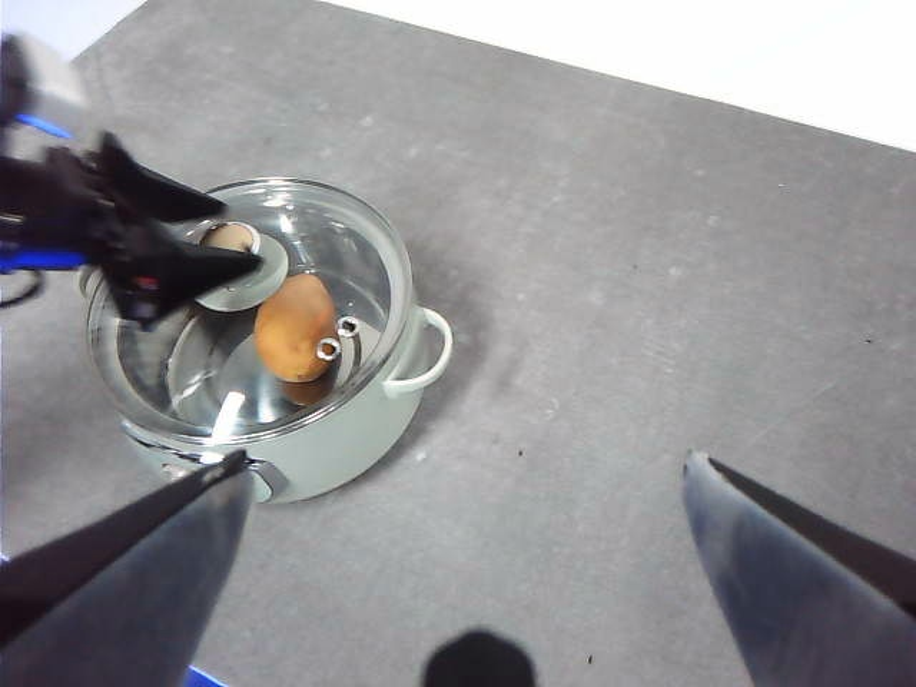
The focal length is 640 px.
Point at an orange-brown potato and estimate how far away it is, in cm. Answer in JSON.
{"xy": [294, 321], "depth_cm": 50.7}
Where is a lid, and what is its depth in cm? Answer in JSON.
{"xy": [192, 379], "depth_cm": 55.4}
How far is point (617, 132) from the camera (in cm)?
76.3
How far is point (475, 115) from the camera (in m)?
0.79
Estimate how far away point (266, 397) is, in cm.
55.0
